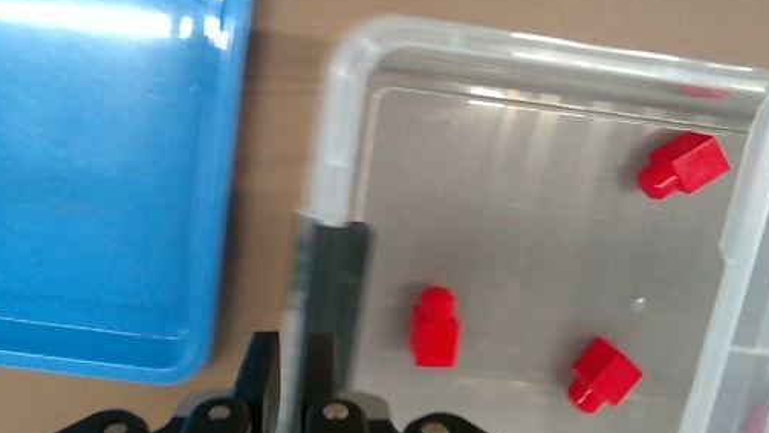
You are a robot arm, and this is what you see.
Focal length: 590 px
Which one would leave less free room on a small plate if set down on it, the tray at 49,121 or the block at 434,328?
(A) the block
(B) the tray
B
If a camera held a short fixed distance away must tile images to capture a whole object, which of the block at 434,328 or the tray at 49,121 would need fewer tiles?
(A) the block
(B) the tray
A
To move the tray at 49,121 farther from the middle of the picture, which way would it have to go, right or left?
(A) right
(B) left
B
